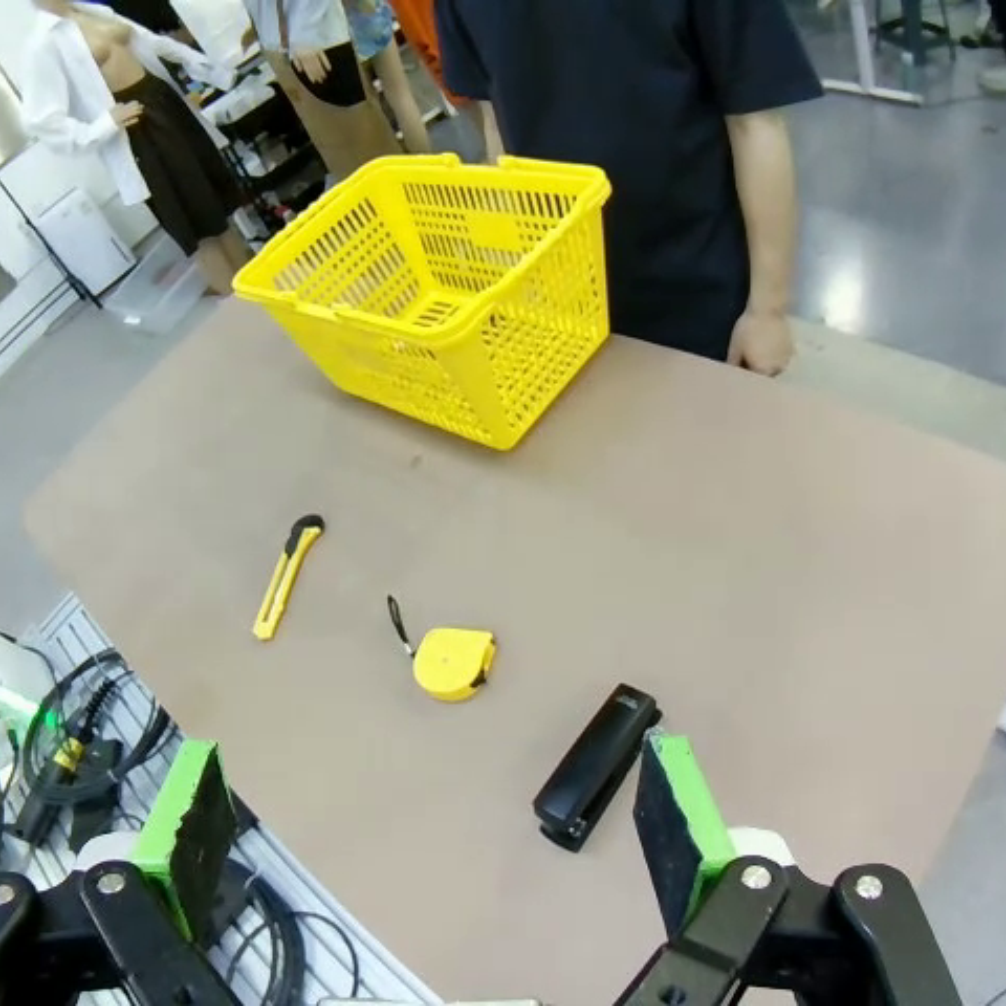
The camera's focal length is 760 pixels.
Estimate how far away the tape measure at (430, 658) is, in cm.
62.7
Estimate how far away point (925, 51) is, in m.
2.618
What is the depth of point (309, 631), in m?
0.701
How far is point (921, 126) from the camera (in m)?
2.294
